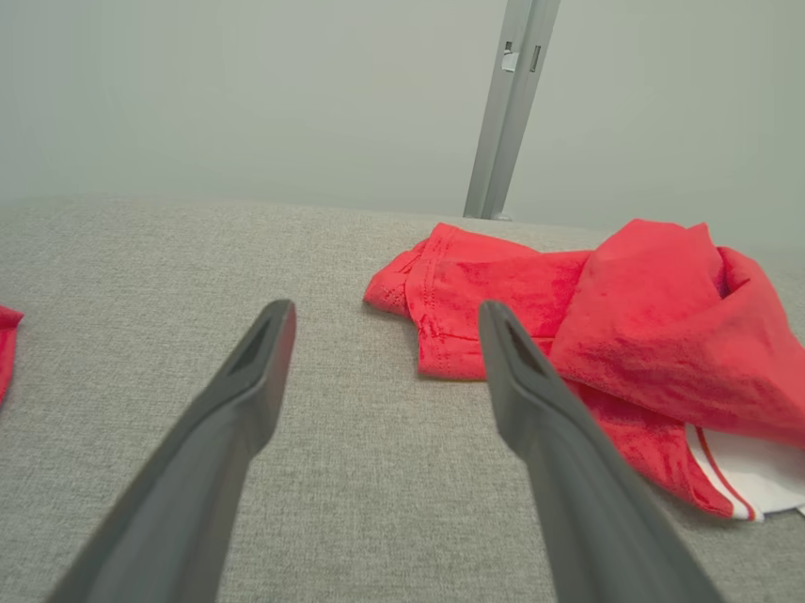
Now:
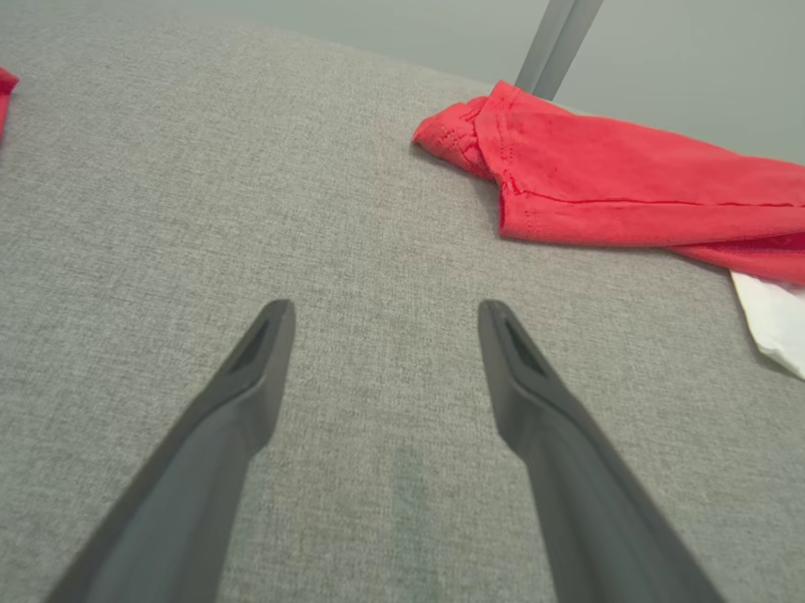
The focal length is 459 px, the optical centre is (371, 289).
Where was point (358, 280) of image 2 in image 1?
[325, 456]
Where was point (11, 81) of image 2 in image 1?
[17, 317]
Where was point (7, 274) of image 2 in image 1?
[25, 508]
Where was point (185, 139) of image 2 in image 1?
[168, 343]
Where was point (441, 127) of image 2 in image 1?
[383, 288]
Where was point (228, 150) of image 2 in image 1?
[205, 347]
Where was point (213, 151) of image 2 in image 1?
[192, 350]
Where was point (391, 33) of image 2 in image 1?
[348, 171]
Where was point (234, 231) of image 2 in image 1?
hidden
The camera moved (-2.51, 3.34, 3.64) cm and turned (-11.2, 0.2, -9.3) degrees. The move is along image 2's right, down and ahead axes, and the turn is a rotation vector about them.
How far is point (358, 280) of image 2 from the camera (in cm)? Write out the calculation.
Same point in image 1: (325, 456)
Lens distortion: small
With the camera's turn undone = (325, 456) rotated by (11.2, -0.2, 9.3) degrees = (308, 351)
Shift in y = 351 - 280 = 71 px
Pixels from centre = 351 - 289 = 62 px
Depth = (focal length * move down - pixels from centre * move ahead) / shift = (459 * 3.34 - 62 * 3.64) / 71 = (1533.06 - 225.68) / 71 = 1307.38 / 71 = 18.4 cm
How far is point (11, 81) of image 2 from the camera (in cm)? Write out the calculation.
Same point in image 1: (17, 317)
Lens distortion: too large to triangulate
Depth by eye: about 21.0 cm
